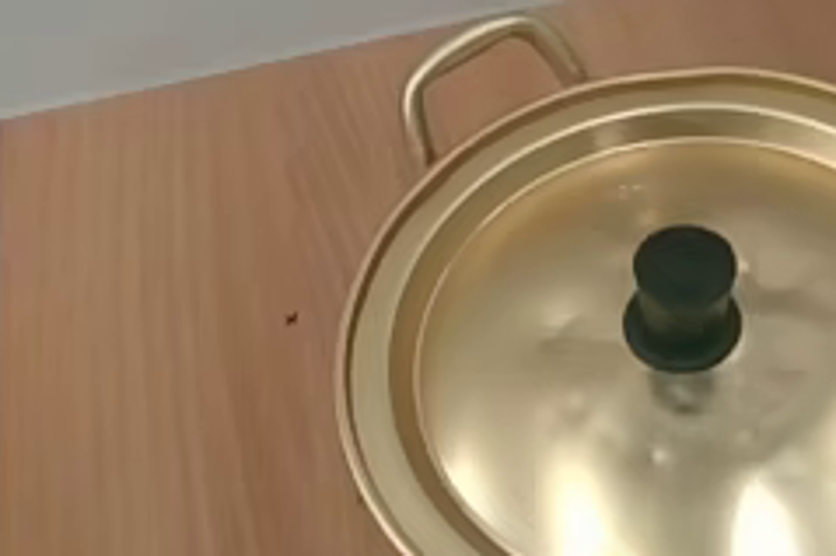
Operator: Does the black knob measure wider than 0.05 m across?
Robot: no
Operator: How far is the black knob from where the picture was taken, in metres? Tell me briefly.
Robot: Approximately 0.299 m.
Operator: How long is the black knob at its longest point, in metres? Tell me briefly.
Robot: Maybe 0.034 m.
